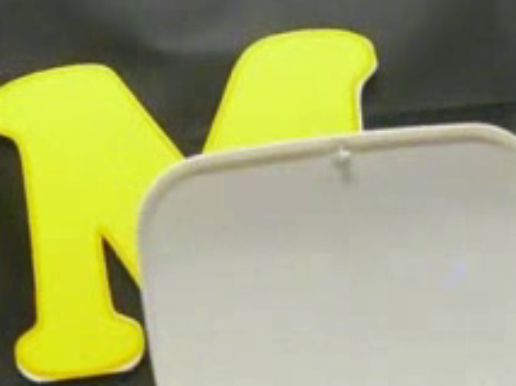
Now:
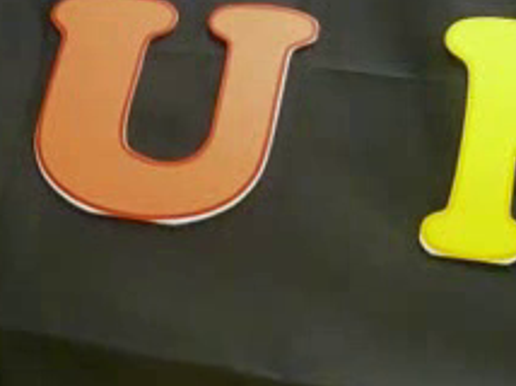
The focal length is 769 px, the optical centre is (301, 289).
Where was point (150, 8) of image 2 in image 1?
out of view
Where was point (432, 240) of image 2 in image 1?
[33, 365]
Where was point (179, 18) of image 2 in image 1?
out of view
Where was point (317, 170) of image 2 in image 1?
out of view
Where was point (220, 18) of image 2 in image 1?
out of view
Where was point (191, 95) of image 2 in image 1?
out of view
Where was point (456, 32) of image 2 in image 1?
out of view
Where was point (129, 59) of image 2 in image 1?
out of view
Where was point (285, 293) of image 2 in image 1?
out of view
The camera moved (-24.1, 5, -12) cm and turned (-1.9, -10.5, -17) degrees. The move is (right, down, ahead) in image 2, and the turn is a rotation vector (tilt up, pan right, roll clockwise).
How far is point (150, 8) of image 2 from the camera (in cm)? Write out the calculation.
Match in image 1: out of view, so can't triangulate
Depth ≈ 75.2 cm
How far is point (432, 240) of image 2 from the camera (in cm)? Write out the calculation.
Match in image 1: (33, 365)
Lens distortion: too large to triangulate
Depth ≈ 73.4 cm
